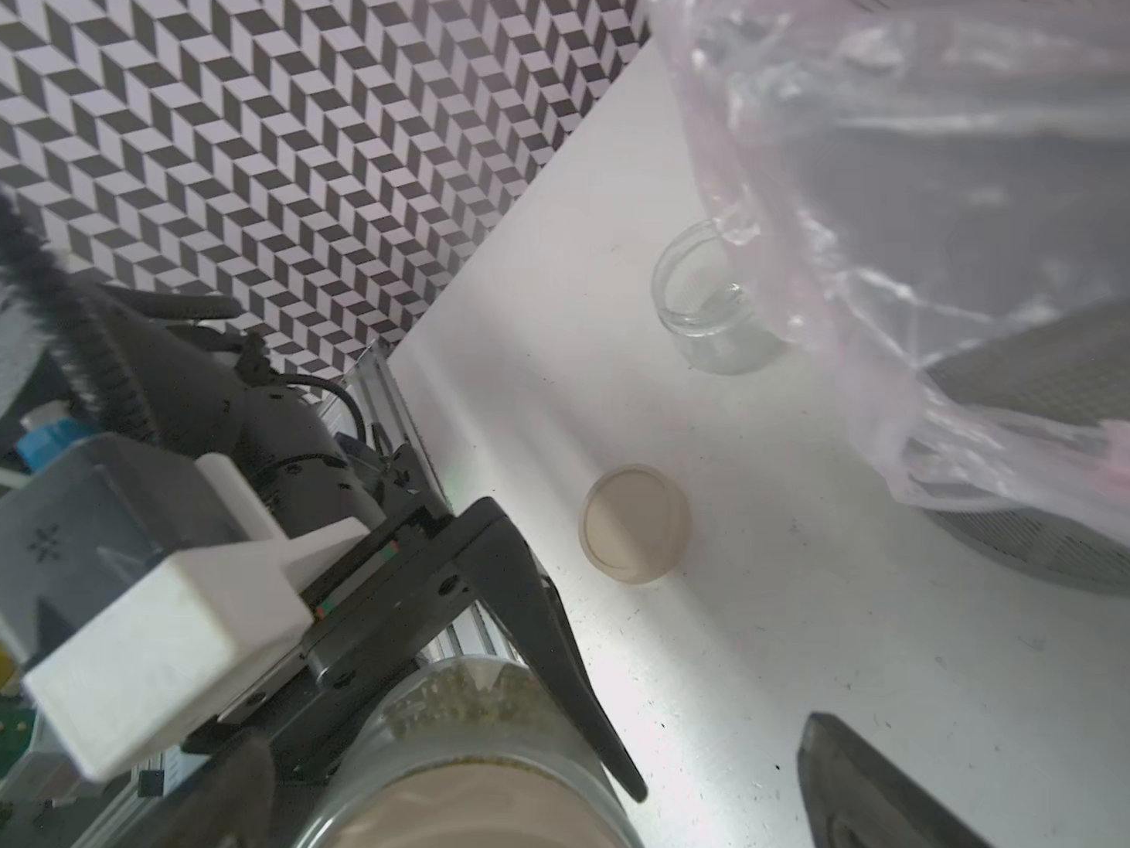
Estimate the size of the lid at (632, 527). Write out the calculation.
Real size ≈ 7.8 cm
Endpoints: (609, 575), (660, 472)
Size in pixels = √((660 - 609)² + (575 - 472)²) = 115 px
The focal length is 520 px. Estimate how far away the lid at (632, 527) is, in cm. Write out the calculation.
Distance = focal length × real size / size in pixels = 520 × 7.8 / 115 = 35.3 cm
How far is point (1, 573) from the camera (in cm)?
8.2
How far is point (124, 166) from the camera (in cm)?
50.0
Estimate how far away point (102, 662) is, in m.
0.079
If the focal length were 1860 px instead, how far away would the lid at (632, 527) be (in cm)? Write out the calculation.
Distance = focal length × real size / size in pixels = 1860 × 7.8 / 115 = 126.2 cm
